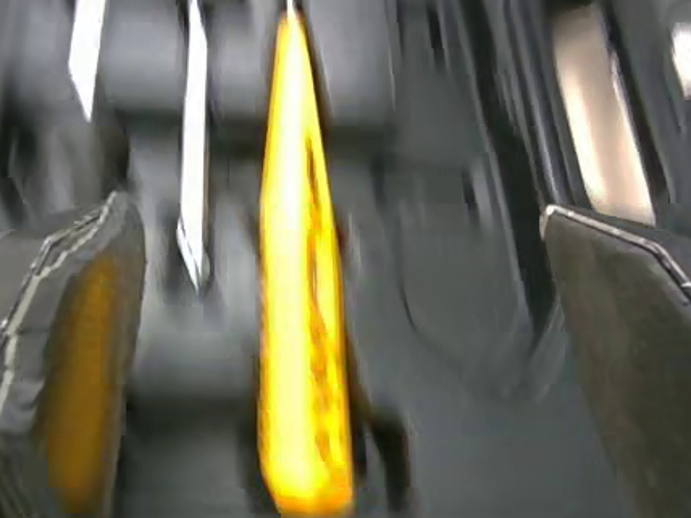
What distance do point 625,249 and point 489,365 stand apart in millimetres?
68

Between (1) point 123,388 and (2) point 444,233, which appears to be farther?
(2) point 444,233

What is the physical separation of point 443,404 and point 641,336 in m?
0.066

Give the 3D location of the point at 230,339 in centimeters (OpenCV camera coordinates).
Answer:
(-2.4, 1.7, 13.1)

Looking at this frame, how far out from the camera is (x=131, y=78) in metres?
0.148

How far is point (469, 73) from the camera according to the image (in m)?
0.182

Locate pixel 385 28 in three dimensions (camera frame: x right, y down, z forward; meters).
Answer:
(0.011, -0.065, 0.179)

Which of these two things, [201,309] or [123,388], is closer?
[123,388]

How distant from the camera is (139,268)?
0.092 metres

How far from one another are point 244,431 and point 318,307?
2.9 centimetres

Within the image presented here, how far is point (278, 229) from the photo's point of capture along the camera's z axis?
0.137 m

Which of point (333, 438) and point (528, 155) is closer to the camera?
point (333, 438)

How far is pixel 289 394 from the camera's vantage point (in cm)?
12.4

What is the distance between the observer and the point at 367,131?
165 millimetres

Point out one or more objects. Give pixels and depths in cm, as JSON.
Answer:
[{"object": "slim yellow tester screwdriver", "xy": [302, 336], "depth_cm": 12.9}]

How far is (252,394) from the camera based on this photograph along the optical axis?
0.420 feet

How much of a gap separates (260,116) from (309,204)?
1.14 inches

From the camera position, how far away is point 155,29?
0.156 meters
